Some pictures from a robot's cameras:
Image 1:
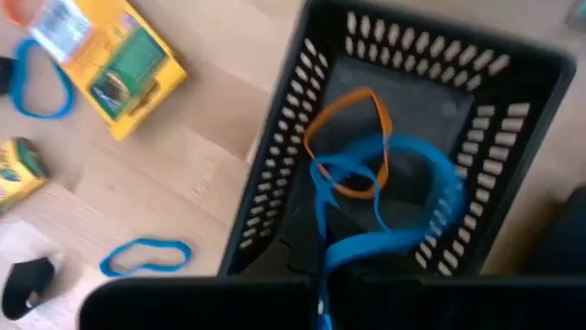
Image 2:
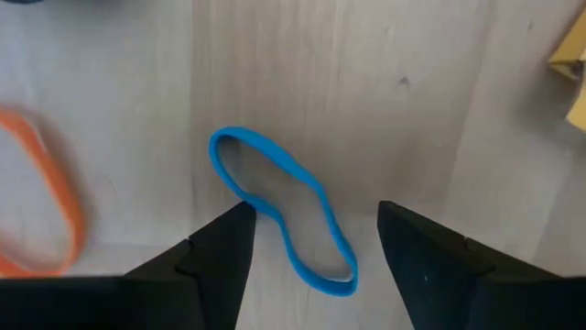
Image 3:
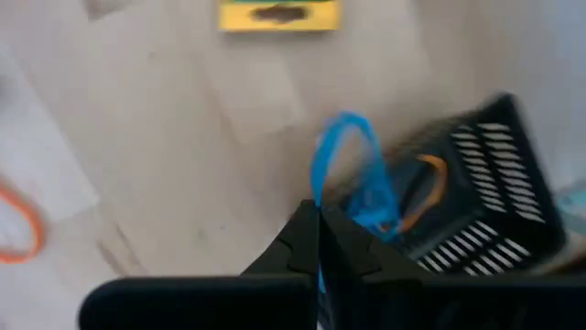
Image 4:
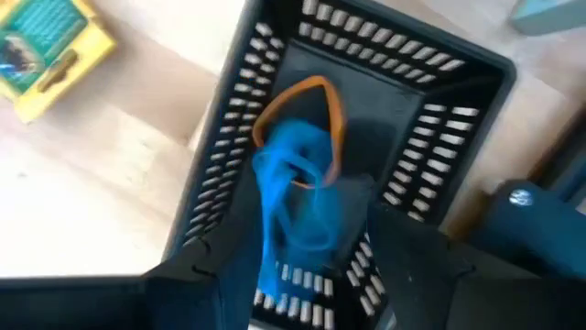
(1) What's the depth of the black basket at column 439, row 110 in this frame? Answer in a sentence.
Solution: That's 154 millimetres.
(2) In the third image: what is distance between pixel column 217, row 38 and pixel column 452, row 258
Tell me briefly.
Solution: Best guess: 218 millimetres.
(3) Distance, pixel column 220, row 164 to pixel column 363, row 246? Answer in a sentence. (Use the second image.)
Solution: That's roughly 62 millimetres.
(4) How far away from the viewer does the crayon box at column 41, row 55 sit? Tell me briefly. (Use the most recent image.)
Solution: Looks like 165 millimetres.
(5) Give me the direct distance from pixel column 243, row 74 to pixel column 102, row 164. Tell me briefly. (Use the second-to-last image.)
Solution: Roughly 104 millimetres in a straight line.
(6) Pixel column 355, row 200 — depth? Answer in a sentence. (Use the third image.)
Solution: It's roughly 202 millimetres from the lens.
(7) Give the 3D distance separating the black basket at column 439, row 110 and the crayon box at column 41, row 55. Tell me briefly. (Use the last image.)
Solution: Approximately 220 millimetres.
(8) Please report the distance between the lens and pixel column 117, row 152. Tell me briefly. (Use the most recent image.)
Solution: 186 millimetres.
